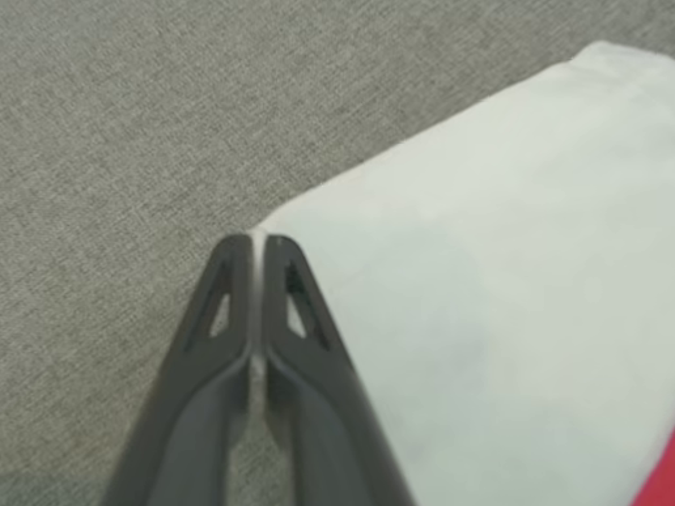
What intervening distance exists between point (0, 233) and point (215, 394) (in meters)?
0.12

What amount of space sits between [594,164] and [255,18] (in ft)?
0.33

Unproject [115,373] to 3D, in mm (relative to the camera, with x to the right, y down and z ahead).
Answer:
(-56, 31, 158)

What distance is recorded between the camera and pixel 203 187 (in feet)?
0.56

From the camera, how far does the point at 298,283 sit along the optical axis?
0.10 m

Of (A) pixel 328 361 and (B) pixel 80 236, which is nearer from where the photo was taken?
(A) pixel 328 361

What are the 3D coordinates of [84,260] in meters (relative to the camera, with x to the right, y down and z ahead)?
(-0.068, 0.002, 0.164)

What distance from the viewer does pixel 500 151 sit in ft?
0.51

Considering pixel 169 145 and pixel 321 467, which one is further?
pixel 169 145

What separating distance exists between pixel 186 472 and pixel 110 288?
0.11 m

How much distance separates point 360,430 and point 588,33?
158 millimetres

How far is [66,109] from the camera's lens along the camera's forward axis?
0.18m

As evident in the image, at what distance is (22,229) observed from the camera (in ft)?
0.54

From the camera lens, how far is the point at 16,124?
0.17m

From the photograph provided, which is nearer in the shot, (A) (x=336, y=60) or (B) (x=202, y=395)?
(B) (x=202, y=395)

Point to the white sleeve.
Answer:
(552, 289)

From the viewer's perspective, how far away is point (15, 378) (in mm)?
156

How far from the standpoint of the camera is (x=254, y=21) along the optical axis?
0.19 m
